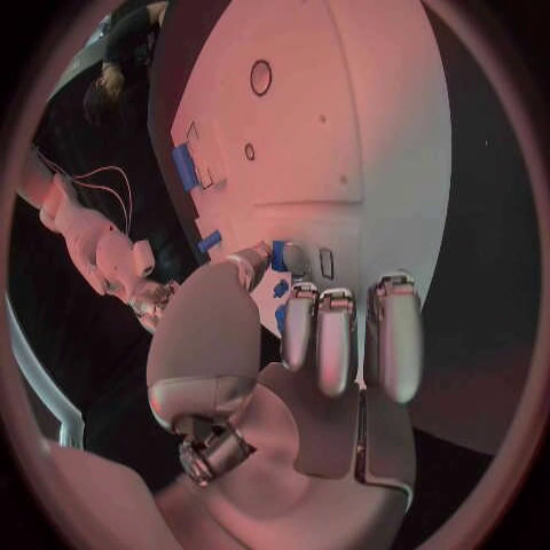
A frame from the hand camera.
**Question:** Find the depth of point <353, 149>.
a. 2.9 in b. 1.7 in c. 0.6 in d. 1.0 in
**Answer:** a

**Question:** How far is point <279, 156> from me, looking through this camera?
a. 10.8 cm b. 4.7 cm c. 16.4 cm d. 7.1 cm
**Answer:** a

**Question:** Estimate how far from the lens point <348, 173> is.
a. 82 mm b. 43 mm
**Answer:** a

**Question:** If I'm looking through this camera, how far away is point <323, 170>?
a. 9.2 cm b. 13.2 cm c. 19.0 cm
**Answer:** a

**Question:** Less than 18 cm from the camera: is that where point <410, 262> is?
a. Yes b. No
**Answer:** a

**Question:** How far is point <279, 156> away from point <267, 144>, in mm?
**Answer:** 13 mm

